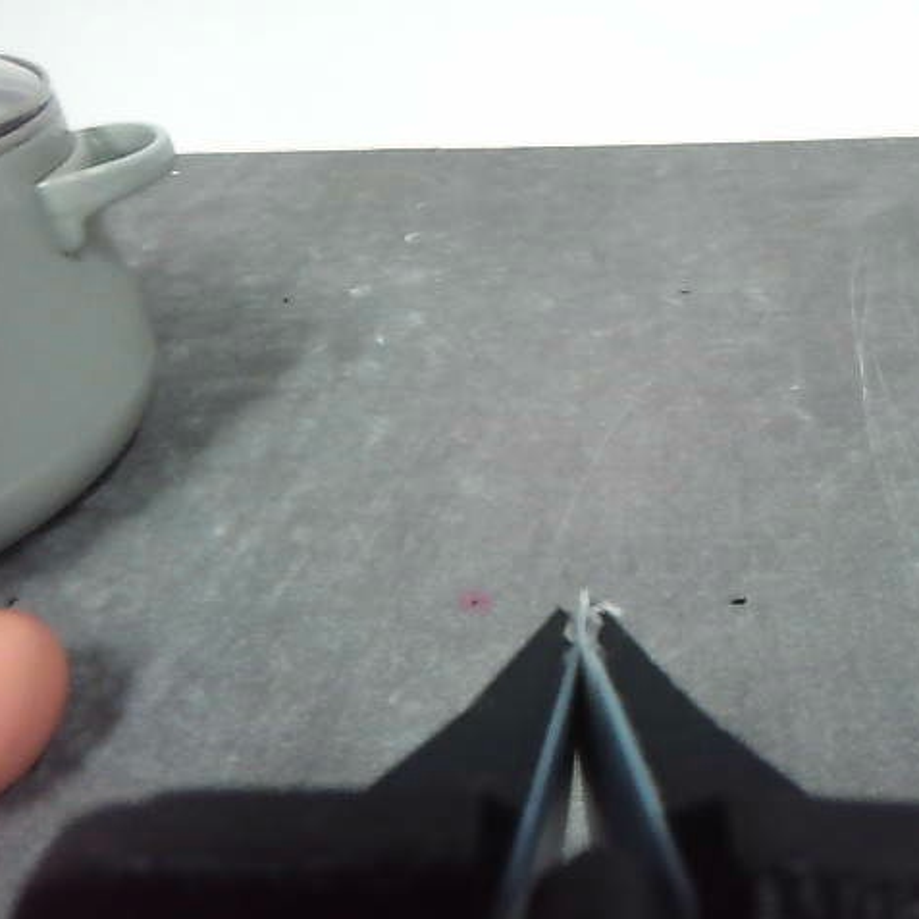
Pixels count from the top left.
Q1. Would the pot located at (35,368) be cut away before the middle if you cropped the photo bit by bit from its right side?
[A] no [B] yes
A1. A

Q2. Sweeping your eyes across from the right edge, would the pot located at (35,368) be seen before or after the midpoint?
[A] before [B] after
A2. B

